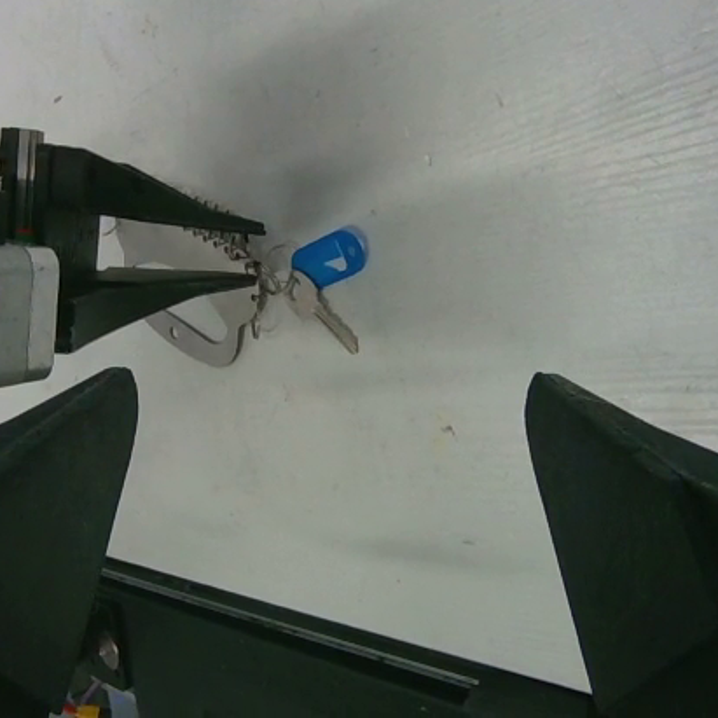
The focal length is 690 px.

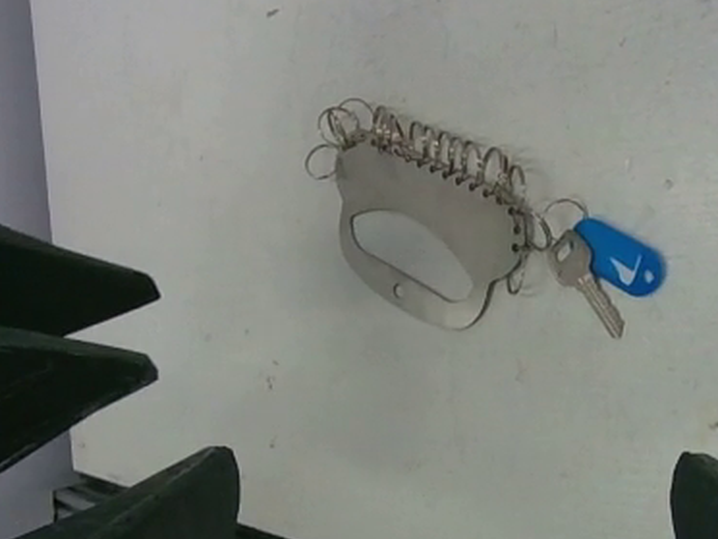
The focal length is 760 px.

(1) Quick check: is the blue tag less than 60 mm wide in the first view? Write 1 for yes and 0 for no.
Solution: 1
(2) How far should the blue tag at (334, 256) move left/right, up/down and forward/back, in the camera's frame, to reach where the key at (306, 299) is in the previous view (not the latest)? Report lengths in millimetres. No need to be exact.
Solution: Left by 14 mm, down by 21 mm, forward by 24 mm.
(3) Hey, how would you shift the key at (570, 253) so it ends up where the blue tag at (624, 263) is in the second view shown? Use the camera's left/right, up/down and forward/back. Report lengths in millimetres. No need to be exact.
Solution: Right by 21 mm, down by 7 mm, back by 17 mm.
